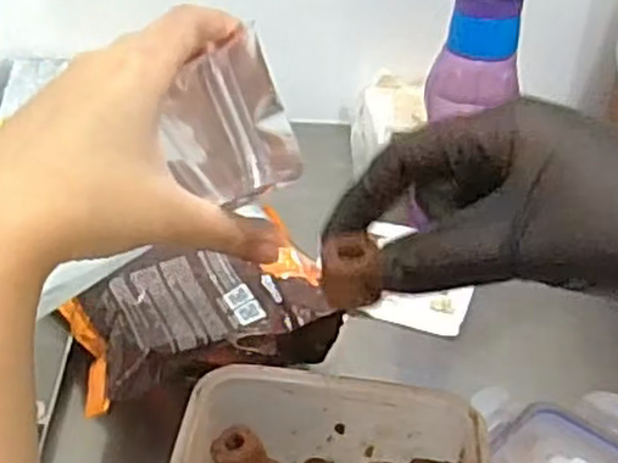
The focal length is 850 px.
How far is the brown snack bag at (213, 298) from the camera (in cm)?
50.4
